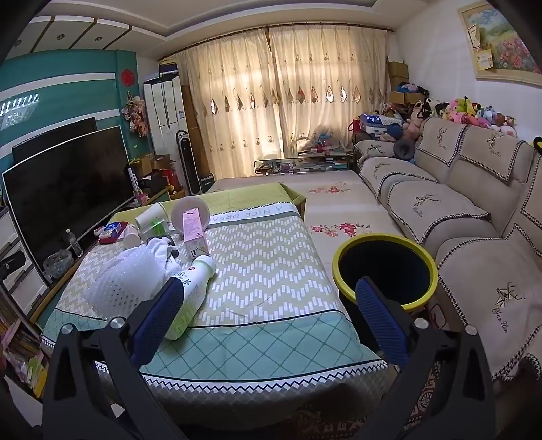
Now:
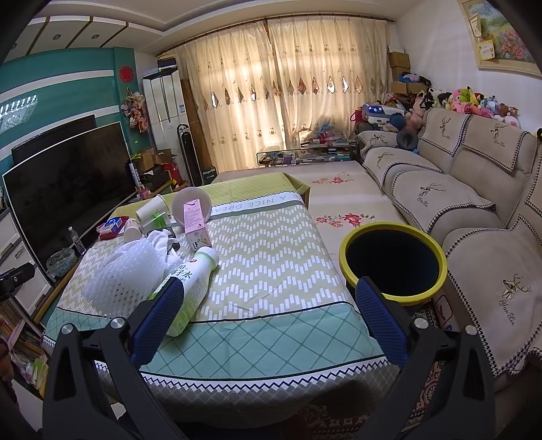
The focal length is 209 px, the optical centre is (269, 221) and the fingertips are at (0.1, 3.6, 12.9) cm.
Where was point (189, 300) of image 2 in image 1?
[188, 305]
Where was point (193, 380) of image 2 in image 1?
[191, 382]
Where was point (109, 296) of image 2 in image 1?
[109, 300]
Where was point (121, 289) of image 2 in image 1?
[121, 293]
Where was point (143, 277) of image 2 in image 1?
[143, 282]
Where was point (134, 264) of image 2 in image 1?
[134, 269]
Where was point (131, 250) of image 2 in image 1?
[132, 256]
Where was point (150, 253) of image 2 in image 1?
[150, 259]
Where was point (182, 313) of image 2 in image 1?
[181, 318]
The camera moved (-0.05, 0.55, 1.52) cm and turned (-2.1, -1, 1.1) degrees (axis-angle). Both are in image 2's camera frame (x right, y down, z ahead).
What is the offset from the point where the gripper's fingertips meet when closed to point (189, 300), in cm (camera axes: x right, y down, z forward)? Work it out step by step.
In image 1: (188, 305)
Lens distortion: too large to triangulate
Depth ≈ 24.7 cm
Right of the camera ≈ -10.5 cm
Down from the camera ≈ 10.4 cm
Offset = (right, down, depth) − fingertips = (-10.5, 10.4, 24.7) − (0.1, 3.6, 12.9) = (-10.6, 6.8, 11.8) cm
Would closing now pinch that exact spot? no
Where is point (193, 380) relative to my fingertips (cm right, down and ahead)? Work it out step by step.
In image 1: (191, 382)
Lens distortion: too large to triangulate
Depth ≈ 17.0 cm
Right of the camera ≈ -8.5 cm
Down from the camera ≈ 17.8 cm
Offset = (right, down, depth) − fingertips = (-8.5, 17.8, 17.0) − (0.1, 3.6, 12.9) = (-8.6, 14.2, 4.1) cm
Would closing now pinch that exact spot? no
